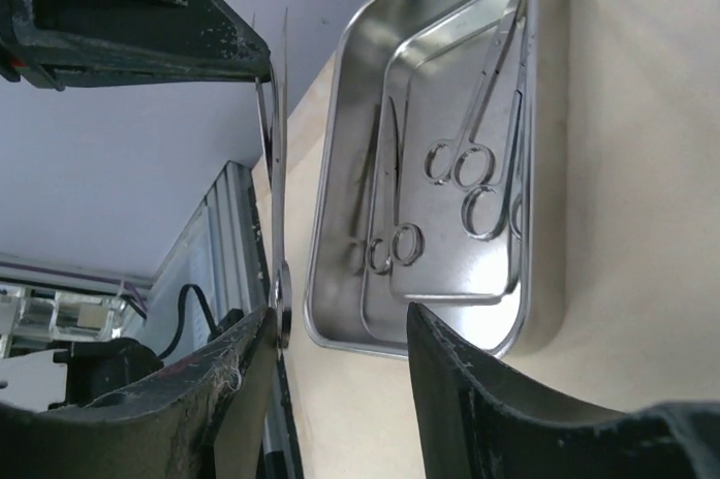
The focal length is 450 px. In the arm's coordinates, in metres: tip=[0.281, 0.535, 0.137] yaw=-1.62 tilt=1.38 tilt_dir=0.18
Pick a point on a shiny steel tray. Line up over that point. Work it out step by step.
Shiny steel tray: at (489, 283)
Where the gripper would land: (517, 352)
Gap right in the picture ≈ -0.011 m
Gap up in the picture ≈ 0.039 m
Picture right, in the arm's axes = (cos(yaw), sin(yaw)) = (cos(-1.62), sin(-1.62)) = (-0.049, -0.999)
Picture up, in the arm's axes = (-sin(yaw), cos(yaw)) = (0.999, -0.049)
Move = gap right * picture right + gap up * picture up = -0.011 * (-0.049, -0.999) + 0.039 * (0.999, -0.049) = (0.040, 0.009) m
New position = tip + move = (0.281, 0.535) + (0.040, 0.009) = (0.321, 0.544) m
Distance to move = sqrt(0.040^2 + 0.009^2) = 0.041 m
Lined up to begin with (within 0.02 m)? 0.041 >= 0.02, so no
